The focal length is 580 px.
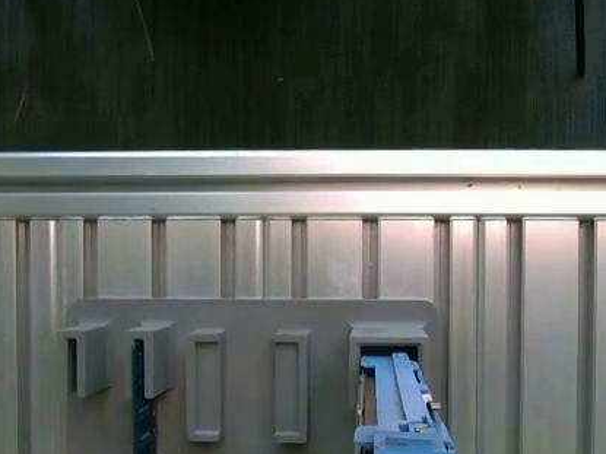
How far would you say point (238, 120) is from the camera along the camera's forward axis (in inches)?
46.57

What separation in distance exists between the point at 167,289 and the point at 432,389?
0.519 ft

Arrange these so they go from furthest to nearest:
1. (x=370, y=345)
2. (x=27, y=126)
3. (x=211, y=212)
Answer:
(x=27, y=126) → (x=211, y=212) → (x=370, y=345)

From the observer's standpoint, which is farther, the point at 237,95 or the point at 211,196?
the point at 237,95

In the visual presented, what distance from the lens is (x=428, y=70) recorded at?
114.2 centimetres

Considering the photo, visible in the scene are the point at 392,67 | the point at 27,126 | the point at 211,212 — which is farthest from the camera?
the point at 27,126

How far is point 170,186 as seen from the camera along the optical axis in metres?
0.34

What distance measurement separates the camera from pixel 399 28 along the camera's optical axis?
1156 mm

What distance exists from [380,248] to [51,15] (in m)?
1.17

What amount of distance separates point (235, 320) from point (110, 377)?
0.252 ft

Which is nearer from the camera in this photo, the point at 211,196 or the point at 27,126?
the point at 211,196

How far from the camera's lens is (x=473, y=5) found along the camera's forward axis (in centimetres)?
114.1

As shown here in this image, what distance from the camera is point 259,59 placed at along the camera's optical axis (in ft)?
3.89

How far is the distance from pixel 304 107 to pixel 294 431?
3.052 feet

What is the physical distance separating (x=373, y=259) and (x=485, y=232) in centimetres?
6.4

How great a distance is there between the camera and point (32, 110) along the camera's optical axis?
124.5cm

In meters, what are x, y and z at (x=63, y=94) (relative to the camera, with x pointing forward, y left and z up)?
(1.238, 0.479, 0.266)

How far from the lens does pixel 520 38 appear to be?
3.692 ft

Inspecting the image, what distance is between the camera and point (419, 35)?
45.25 inches

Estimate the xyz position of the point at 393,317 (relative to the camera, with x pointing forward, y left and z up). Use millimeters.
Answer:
(309, -49, -49)

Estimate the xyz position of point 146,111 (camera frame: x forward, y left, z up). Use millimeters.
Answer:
(1210, 309, 228)

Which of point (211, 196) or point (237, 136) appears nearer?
point (211, 196)

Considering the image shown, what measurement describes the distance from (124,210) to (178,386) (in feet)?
0.34
